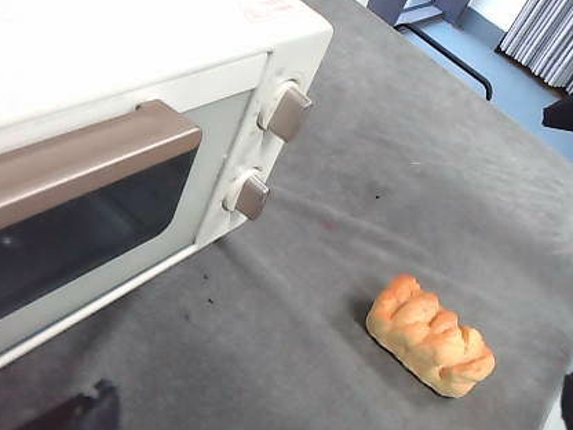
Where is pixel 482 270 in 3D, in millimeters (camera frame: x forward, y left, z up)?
(623, -200, -57)

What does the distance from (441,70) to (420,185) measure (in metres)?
0.322

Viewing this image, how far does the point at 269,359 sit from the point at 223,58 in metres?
0.226

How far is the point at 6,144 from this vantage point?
0.772 ft

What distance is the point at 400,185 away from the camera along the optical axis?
67.9 cm

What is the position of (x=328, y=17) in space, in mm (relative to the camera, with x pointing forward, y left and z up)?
(919, -62, 285)

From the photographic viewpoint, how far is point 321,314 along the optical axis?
501mm

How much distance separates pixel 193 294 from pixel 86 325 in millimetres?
81

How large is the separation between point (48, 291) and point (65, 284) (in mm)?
10

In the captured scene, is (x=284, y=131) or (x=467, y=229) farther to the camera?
(x=467, y=229)

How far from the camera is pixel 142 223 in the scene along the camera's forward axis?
1.246 ft

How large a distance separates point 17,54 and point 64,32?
28 millimetres

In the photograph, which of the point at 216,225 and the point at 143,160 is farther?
the point at 216,225

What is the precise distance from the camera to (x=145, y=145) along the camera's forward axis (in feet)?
0.867

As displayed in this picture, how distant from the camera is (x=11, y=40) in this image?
0.260 meters

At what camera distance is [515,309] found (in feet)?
1.959

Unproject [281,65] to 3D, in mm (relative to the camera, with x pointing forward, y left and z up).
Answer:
(369, 2, 87)

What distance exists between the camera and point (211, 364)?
43.1 centimetres

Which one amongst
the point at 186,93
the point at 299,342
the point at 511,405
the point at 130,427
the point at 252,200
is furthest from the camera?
the point at 511,405

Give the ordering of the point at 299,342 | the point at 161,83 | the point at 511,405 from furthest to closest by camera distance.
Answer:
the point at 511,405 → the point at 299,342 → the point at 161,83

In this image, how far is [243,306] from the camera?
477 millimetres

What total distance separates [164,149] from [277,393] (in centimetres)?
22.5

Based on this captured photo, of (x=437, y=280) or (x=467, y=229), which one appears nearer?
(x=437, y=280)
